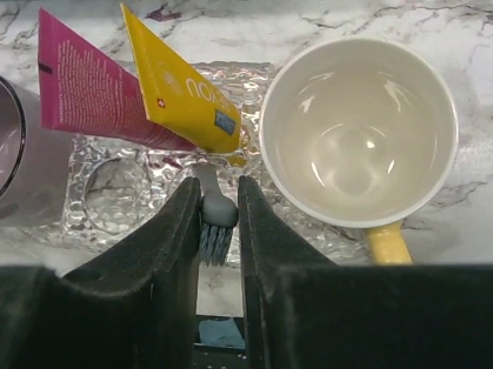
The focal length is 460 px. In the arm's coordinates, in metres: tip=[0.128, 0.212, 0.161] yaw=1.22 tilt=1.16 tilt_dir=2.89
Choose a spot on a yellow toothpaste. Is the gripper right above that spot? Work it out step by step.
Yellow toothpaste: pixel (184, 102)
Going straight down, the gripper lands at: (291, 224)
Offset right in the image ≈ -0.022 m
Offset up in the image ≈ 0.039 m
Image right, in the arm's axes = (cos(yaw), sin(yaw)) = (cos(1.22), sin(1.22)) = (0.344, 0.939)
Image up, in the arm's axes = (-sin(yaw), cos(yaw)) = (-0.939, 0.344)
Move = offset right * image right + offset up * image up = -0.022 * (0.344, 0.939) + 0.039 * (-0.939, 0.344) = (-0.044, -0.007) m
Target = tip + move = (0.128, 0.212) + (-0.044, -0.007) = (0.084, 0.205) m
Distance to move = sqrt((-0.044)^2 + (-0.007)^2) = 0.045 m
Lined up (within 0.02 m)? 0.045 >= 0.02, so no
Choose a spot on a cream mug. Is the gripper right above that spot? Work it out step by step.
Cream mug: pixel (359, 127)
Going straight down, the gripper lands at: (291, 224)
Offset right in the image ≈ 0.046 m
Offset up in the image ≈ 0.056 m
Image right, in the arm's axes = (cos(yaw), sin(yaw)) = (cos(1.22), sin(1.22)) = (0.344, 0.939)
Image up, in the arm's axes = (-sin(yaw), cos(yaw)) = (-0.939, 0.344)
Move = offset right * image right + offset up * image up = 0.046 * (0.344, 0.939) + 0.056 * (-0.939, 0.344) = (-0.037, 0.062) m
Target = tip + move = (0.128, 0.212) + (-0.037, 0.062) = (0.091, 0.274) m
Distance to move = sqrt((-0.037)^2 + 0.062^2) = 0.072 m
Lined up (within 0.02 m)? 0.072 >= 0.02, so no
